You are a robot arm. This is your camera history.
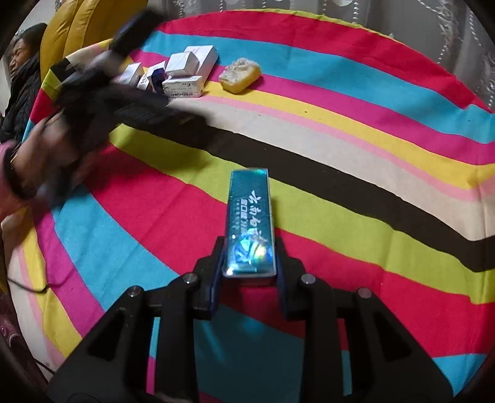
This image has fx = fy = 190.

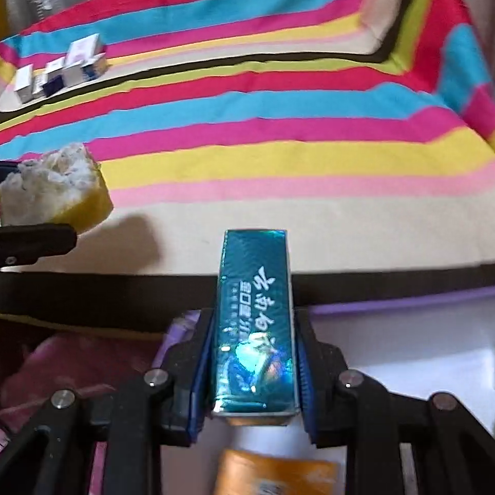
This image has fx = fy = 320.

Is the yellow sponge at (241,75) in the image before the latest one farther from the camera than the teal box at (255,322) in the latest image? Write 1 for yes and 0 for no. 1
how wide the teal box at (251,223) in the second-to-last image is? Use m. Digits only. 0.026
